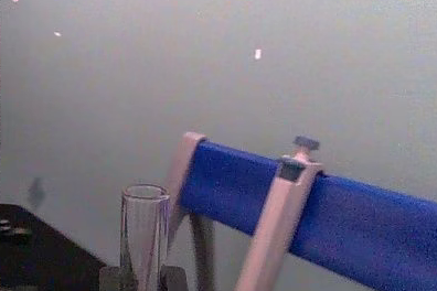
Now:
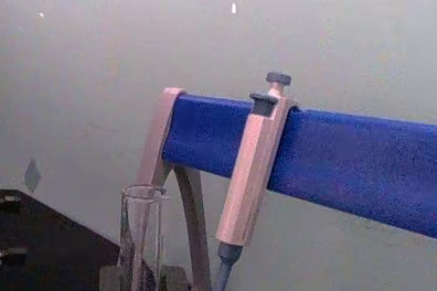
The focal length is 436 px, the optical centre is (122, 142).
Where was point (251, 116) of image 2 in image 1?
[277, 179]
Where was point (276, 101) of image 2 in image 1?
[304, 167]
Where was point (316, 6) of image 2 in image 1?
[343, 62]
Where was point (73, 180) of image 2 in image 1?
[78, 203]
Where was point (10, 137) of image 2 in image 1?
[16, 151]
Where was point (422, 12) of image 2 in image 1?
out of view
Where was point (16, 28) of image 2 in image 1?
[30, 44]
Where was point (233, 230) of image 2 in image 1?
out of view
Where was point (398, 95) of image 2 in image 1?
[423, 162]
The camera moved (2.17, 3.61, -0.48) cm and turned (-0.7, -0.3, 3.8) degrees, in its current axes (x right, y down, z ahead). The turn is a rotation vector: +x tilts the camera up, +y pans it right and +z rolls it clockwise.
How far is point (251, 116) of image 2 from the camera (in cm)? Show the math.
In image 1: (277, 179)
Lens distortion: small
Corrected for the turn = (277, 179) rotated by (0.7, 0.3, -3.8) degrees = (281, 163)
Parallax in y = 163 - 116 = 47 px
Pixels from centre = 163 - 142 = 21 px
Depth = (focal length * move down - pixels from centre * move ahead) / parallax = (436 * 3.61 - 21 * (-0.48)) / 47 = (1573.96 - (-10.08)) / 47 = 1584.04 / 47 = 33.7 cm
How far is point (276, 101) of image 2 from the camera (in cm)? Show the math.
In image 1: (304, 167)
Lens distortion: small
Corrected for the turn = (304, 167) rotated by (0.7, 0.3, -3.8) degrees = (308, 150)
Parallax in y = 150 - 101 = 49 px
Pixels from centre = 150 - 142 = 8 px
Depth = (focal length * move down - pixels from centre * move ahead) / parallax = (436 * 3.61 - 8 * (-0.48)) / 49 = (1573.96 - (-3.84)) / 49 = 1577.8 / 49 = 32.2 cm
